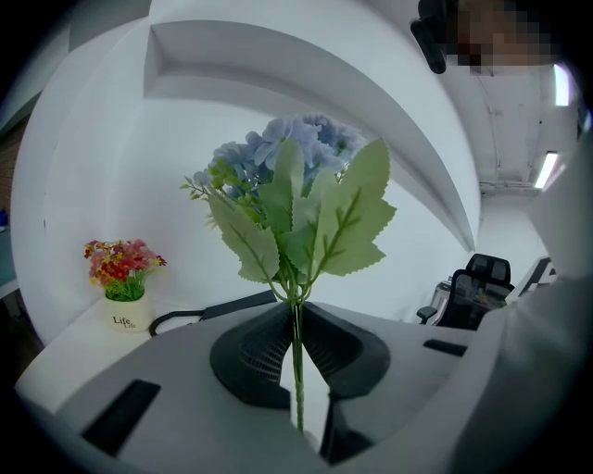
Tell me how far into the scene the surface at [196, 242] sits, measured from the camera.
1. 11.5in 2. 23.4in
1
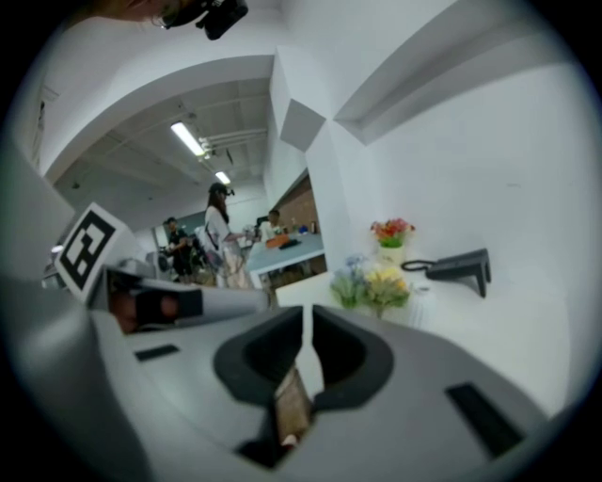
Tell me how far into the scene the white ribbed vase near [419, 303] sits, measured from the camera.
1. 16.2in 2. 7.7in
2
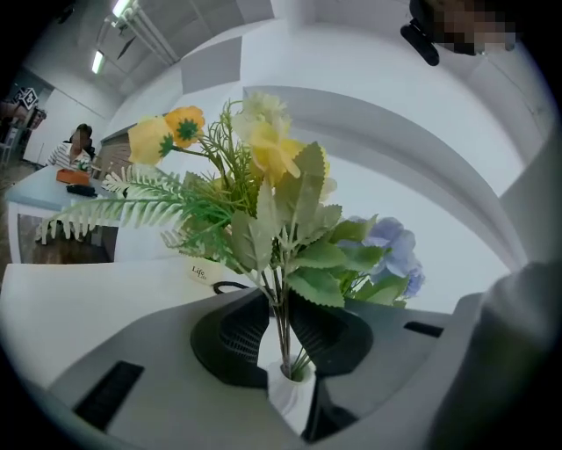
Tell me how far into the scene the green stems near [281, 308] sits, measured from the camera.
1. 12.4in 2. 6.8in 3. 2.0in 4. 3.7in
4
